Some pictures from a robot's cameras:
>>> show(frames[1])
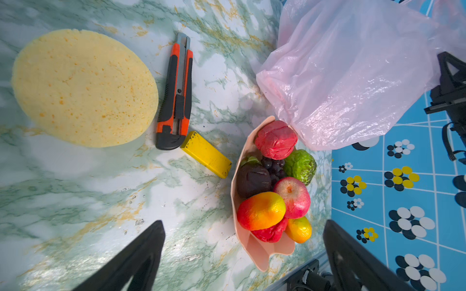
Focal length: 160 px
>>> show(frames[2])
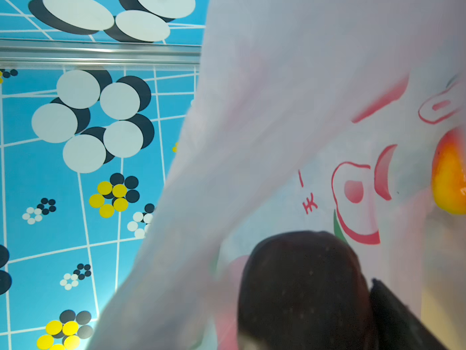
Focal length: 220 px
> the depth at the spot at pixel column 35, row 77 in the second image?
54.8 centimetres.
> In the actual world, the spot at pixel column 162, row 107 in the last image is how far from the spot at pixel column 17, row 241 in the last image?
37.8 centimetres.
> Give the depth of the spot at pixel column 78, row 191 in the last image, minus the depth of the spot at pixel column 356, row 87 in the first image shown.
25.2 centimetres.
